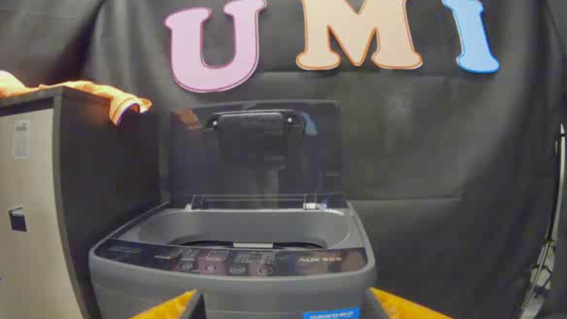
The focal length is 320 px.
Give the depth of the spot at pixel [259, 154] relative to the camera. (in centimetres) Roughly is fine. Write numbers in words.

Sixty-four centimetres

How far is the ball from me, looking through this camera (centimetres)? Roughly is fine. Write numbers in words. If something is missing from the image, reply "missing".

missing

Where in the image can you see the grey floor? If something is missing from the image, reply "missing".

missing

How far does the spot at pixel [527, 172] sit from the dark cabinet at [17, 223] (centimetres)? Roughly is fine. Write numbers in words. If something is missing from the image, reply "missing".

One hundred sixteen centimetres

